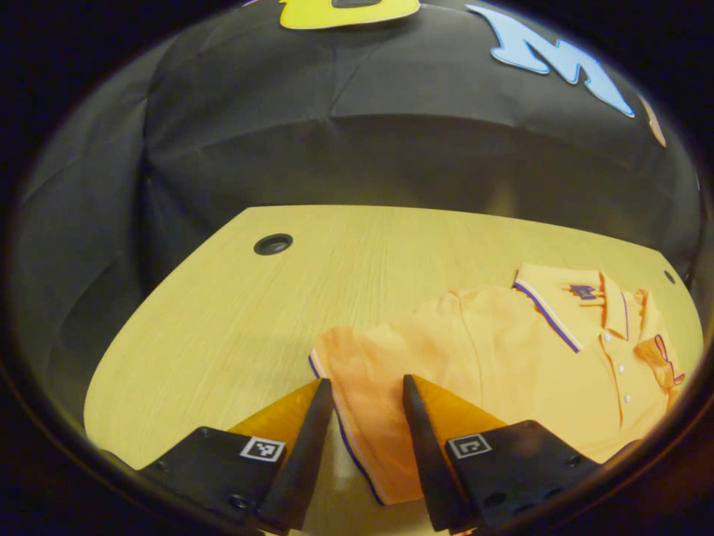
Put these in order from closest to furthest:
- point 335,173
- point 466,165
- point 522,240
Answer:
point 522,240, point 466,165, point 335,173

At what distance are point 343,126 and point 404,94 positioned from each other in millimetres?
123

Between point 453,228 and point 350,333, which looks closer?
point 350,333

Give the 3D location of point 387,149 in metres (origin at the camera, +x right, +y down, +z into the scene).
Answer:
(0.051, -0.231, 0.358)

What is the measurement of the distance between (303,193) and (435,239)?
0.936 ft

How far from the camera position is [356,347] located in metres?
0.168

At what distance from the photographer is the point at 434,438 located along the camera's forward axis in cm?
6.7

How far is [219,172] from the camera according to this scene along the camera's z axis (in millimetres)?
453

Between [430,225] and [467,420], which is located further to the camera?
[430,225]

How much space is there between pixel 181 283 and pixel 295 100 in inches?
15.65

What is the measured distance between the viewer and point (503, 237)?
0.999 feet

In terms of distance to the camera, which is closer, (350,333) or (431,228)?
(350,333)

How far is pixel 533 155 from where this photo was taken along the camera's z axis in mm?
284

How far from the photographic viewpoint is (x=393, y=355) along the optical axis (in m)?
0.162

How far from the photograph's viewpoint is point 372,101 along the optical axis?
1.008 feet

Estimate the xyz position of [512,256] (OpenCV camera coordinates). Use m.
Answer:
(0.204, -0.019, 0.264)

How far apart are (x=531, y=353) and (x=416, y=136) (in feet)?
1.244

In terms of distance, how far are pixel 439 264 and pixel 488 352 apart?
5.16 inches

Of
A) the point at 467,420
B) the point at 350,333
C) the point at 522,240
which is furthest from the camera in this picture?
the point at 522,240

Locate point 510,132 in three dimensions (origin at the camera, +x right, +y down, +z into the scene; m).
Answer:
(0.253, -0.263, 0.273)

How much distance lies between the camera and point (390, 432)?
0.350 feet

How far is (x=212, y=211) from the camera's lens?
0.529 metres

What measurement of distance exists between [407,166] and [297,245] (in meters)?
0.241
